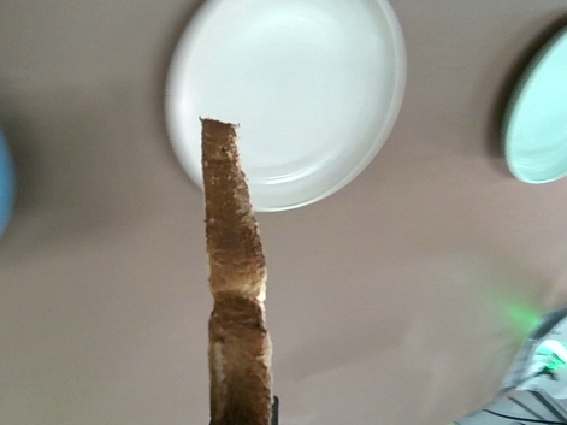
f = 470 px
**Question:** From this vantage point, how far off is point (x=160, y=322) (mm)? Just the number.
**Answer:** 465

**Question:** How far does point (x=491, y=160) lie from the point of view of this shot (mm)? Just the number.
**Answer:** 561

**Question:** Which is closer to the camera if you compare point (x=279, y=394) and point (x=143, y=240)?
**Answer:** point (x=143, y=240)

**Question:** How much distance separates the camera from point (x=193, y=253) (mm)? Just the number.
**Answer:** 442

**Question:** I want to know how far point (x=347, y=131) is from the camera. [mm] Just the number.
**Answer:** 431

